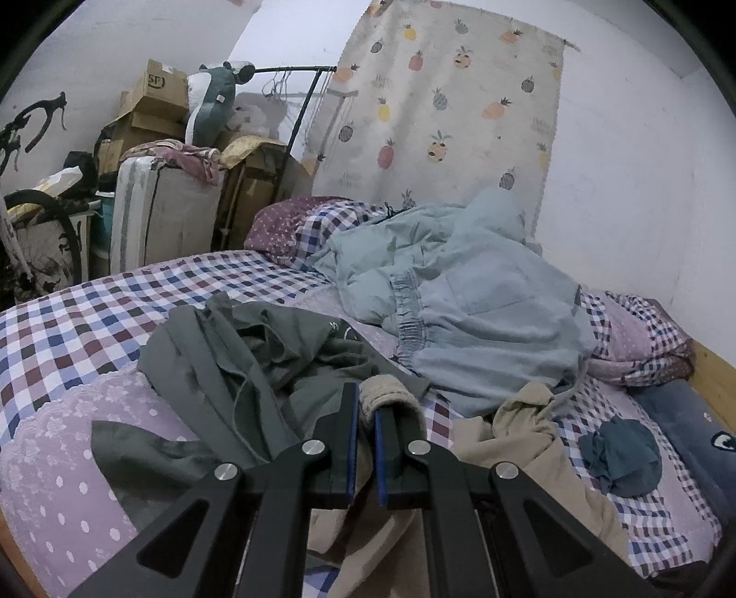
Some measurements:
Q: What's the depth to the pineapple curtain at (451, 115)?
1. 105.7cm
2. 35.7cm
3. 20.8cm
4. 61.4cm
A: 1
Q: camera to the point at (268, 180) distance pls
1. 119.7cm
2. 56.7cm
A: 1
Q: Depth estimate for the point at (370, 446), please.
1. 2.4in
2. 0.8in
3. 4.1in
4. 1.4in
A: 3
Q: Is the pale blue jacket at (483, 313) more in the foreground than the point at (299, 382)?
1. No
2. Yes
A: 1
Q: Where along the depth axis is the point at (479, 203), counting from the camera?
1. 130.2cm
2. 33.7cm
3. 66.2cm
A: 3
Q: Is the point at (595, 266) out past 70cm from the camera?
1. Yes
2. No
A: 1
